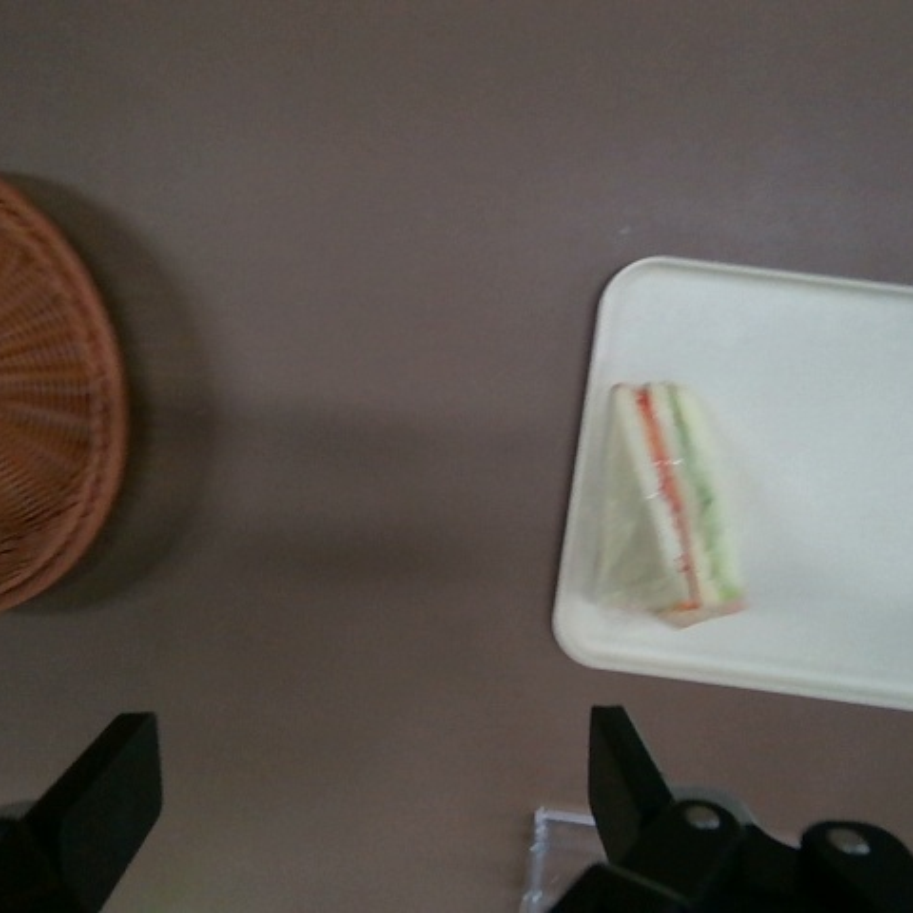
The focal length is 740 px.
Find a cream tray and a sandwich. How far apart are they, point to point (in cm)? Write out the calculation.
Cream tray: at (894, 478), depth ≈ 46.1 cm
Sandwich: at (674, 501), depth ≈ 43.0 cm
Difference across the image ≈ 14.8 cm
Depth difference = 46.1 - 43.0 = 3.1 cm
Total distance = √(difference across the image² + depth difference²) = √(14.8² + 3.1²) = 15.1 cm
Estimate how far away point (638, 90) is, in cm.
43.0
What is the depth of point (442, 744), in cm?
52.2
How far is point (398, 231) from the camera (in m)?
0.456
